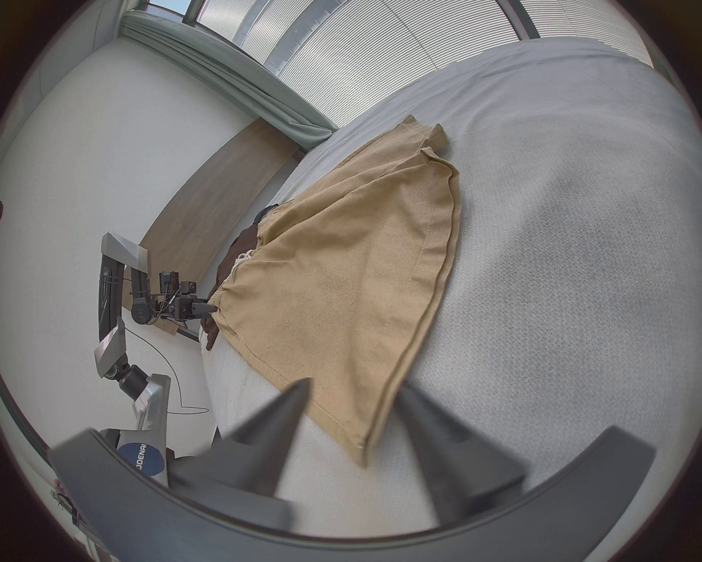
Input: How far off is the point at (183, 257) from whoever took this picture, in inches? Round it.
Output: 31 inches
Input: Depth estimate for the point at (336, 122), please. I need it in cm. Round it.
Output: 106 centimetres
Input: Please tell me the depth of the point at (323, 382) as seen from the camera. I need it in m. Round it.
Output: 0.13 metres
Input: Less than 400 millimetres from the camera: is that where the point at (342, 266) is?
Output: yes
